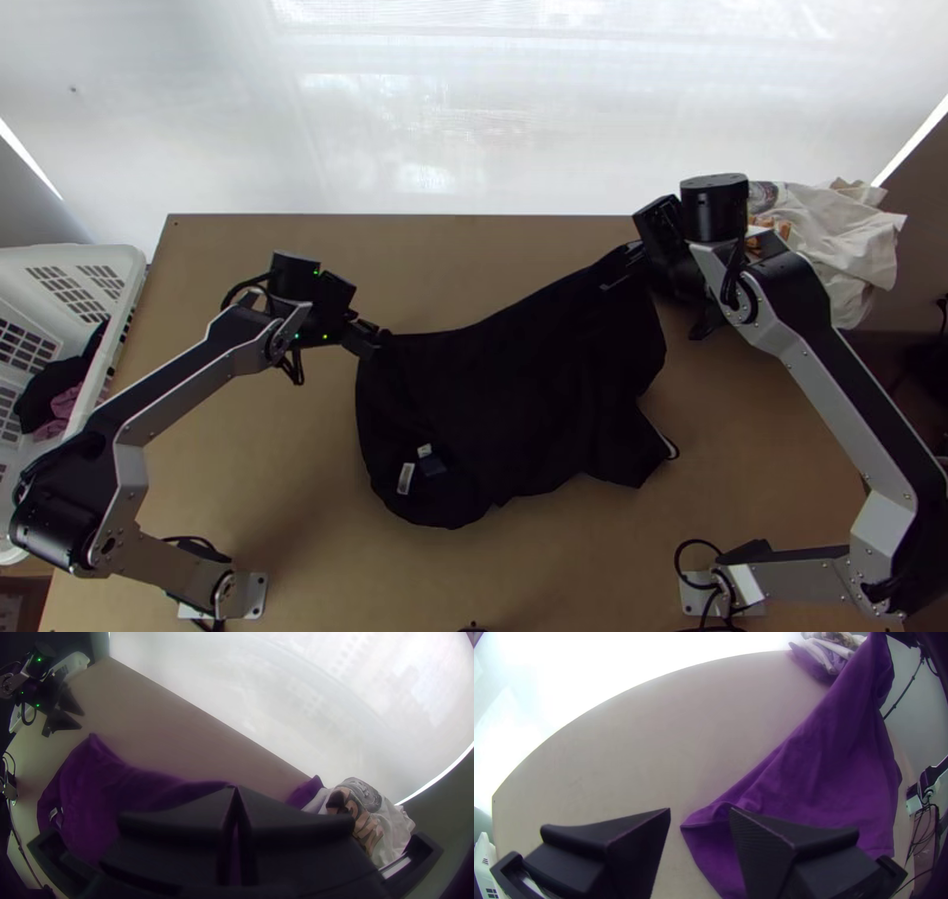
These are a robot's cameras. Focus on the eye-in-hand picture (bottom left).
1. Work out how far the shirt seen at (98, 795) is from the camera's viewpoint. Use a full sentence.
Along the camera's viewing axis, the shirt seen at (98, 795) is 0.264 meters out.
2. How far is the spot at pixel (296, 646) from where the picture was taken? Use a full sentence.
The camera is separated from the spot at pixel (296, 646) by 0.467 meters.
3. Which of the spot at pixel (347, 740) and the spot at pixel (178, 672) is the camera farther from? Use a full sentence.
Of the pair the spot at pixel (347, 740) and the spot at pixel (178, 672), the one farther out is the spot at pixel (178, 672).
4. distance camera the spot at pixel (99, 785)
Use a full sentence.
The photo places the spot at pixel (99, 785) at a depth of 0.276 meters.
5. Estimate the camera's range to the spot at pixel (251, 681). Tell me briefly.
The spot at pixel (251, 681) sits 0.599 meters from the camera.
